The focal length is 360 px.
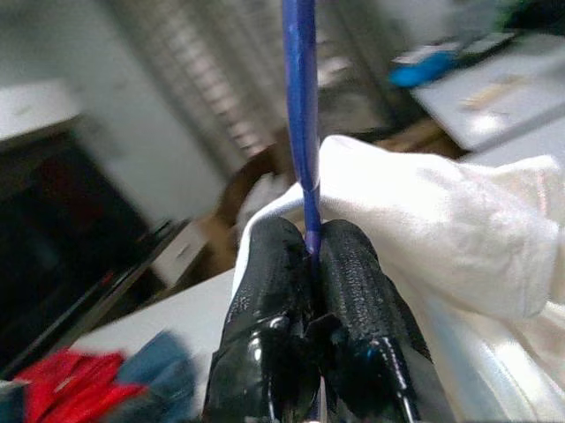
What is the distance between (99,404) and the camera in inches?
20.20

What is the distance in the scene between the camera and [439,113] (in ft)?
3.20

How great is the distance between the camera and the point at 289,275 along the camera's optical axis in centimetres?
6.9

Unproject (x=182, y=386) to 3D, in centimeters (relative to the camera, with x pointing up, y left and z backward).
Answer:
(-25.0, 14.0, -50.8)

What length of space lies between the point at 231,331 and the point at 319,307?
0.72 inches

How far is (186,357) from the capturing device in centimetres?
60.8

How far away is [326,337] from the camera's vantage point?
6.3cm

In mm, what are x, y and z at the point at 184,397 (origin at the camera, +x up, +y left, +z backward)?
(-261, 134, -499)

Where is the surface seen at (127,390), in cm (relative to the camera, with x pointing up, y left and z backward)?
(-26.7, 22.7, -53.0)

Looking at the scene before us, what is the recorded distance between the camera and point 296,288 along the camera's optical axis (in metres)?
0.07

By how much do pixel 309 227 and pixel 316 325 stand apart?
0.101 ft

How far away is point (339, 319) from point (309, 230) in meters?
0.03

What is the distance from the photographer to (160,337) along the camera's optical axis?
753 millimetres

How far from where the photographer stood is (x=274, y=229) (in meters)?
0.08

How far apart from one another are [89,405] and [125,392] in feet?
0.17

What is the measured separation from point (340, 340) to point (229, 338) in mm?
19

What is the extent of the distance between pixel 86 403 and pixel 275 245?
602 millimetres

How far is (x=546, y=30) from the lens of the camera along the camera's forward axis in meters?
0.98
